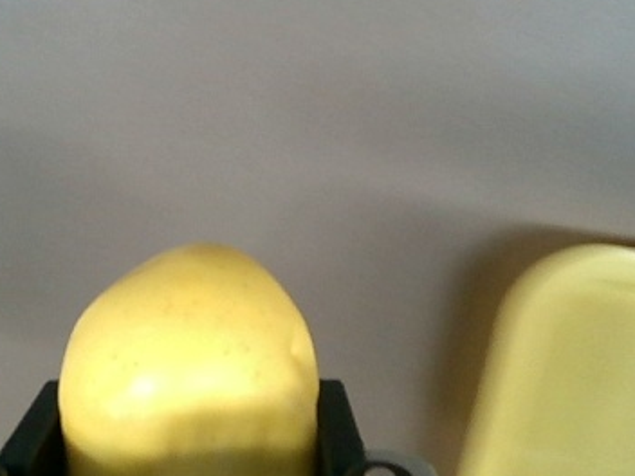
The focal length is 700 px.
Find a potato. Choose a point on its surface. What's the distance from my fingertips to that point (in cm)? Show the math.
Where the fingertips would meet: pixel (194, 446), depth: about 16.4 cm
Potato: pixel (190, 363), depth: about 12.5 cm
Forward = object depth - fingertip depth = 12.5 - 16.4 = -3.9 cm
Right of the fingertips: about 0.2 cm
Down from the fingertips: about -3.0 cm
Total distance = sqrt(forward^2 + right^2 + down^2) = sqrt((-3.9)^2 + 0.2^2 + (-3.0)^2) = 4.9 cm
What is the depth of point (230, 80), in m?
0.277
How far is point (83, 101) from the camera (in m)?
0.283
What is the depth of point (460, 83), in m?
0.268
